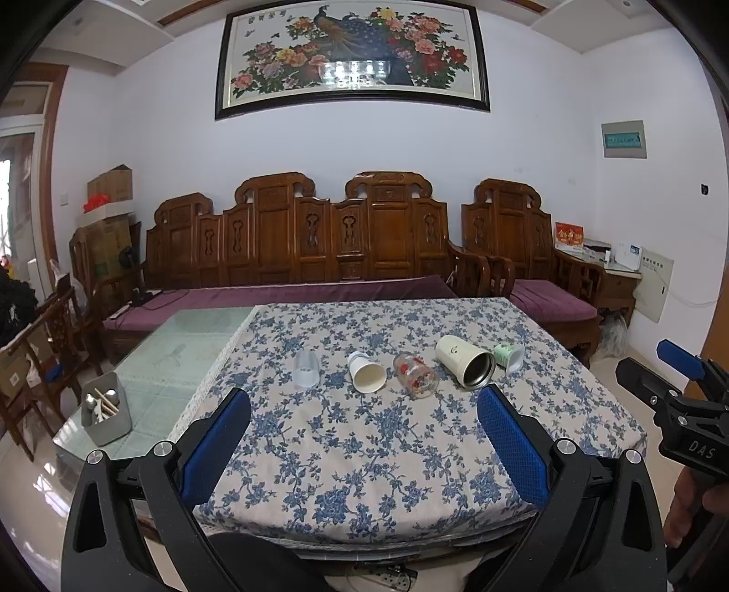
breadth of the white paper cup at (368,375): 8.8 centimeters
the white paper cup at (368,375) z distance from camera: 56.5 centimeters
